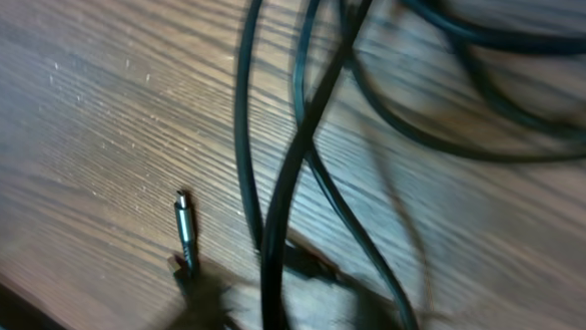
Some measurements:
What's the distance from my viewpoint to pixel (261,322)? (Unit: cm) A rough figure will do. 19
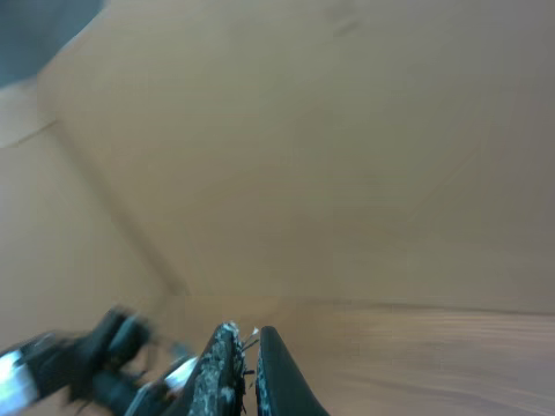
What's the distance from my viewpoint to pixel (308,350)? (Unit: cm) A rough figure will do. 77
